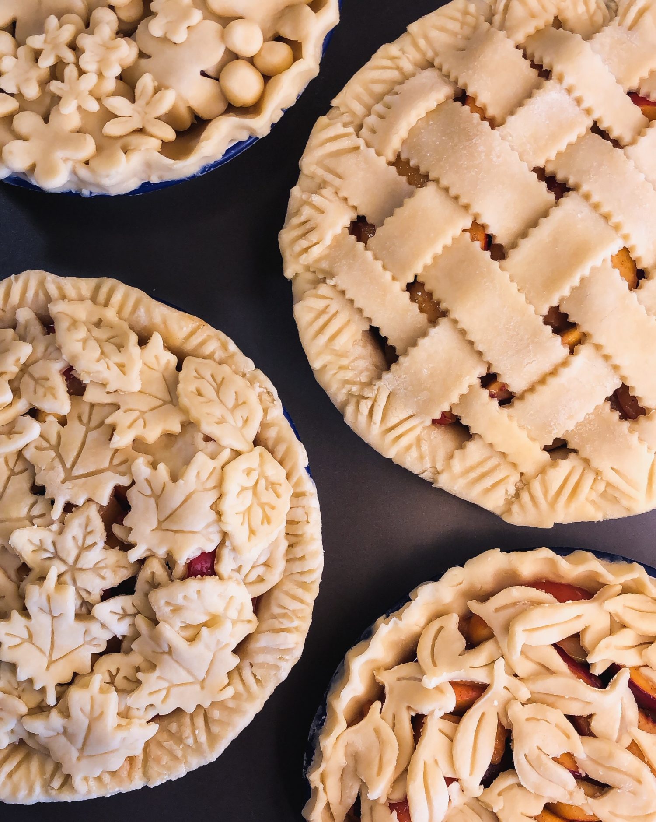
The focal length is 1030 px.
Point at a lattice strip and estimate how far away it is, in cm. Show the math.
Pixel: (493, 313)
Edges: (442, 251), (542, 376)
Size in pixels = sqrt((542 - 442)**2 + (376 - 251)**2) = 160 px
Real size ~ 7.7 cm
Depth = focal length * real size / size in pixels = 1030 * 7.7 / 160 = 49.6 cm
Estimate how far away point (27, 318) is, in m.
0.49
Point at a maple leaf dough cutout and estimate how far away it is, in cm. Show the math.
Pixel: (90, 730)
Edges: (23, 723), (151, 736)
Size in pixels = sqrt((151 - 23)**2 + (736 - 723)**2) = 129 px
Real size ~ 5.9 cm
Depth = focal length * real size / size in pixels = 1030 * 5.9 / 129 = 47.1 cm
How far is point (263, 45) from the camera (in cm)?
49.1
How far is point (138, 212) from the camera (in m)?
0.58
